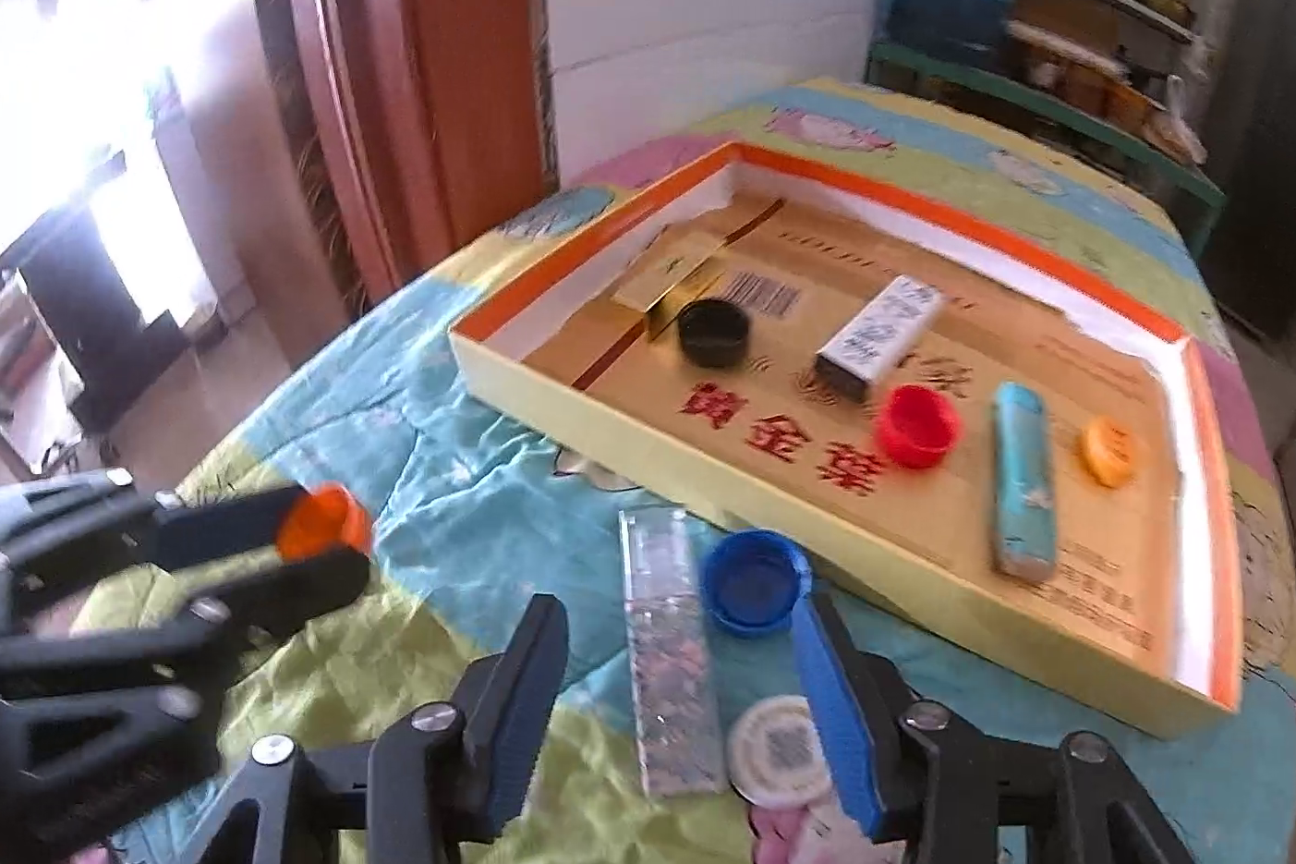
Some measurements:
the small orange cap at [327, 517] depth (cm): 13.7
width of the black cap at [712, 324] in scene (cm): 2.7
